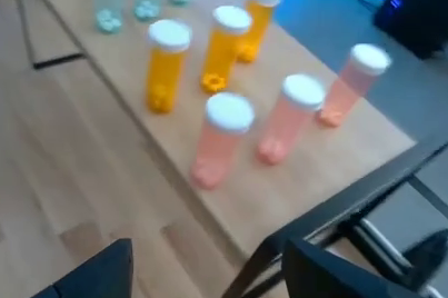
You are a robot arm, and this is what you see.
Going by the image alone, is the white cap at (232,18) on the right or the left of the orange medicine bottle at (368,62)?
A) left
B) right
A
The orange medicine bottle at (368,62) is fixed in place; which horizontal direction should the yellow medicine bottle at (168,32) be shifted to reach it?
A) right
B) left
A
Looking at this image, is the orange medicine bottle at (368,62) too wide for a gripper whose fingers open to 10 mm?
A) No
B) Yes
B
